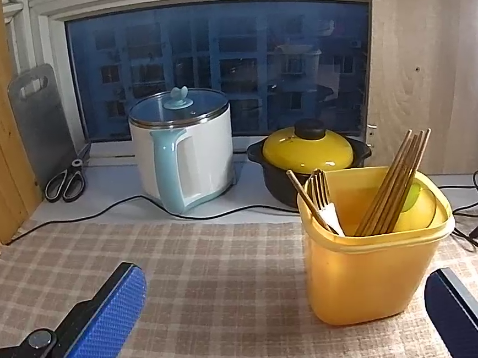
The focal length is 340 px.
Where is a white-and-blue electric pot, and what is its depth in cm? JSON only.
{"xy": [181, 128], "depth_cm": 46.2}
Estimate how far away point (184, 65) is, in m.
0.632
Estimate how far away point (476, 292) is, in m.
0.371
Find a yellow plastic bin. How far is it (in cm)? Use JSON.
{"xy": [358, 277], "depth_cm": 29.4}
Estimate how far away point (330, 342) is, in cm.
32.7
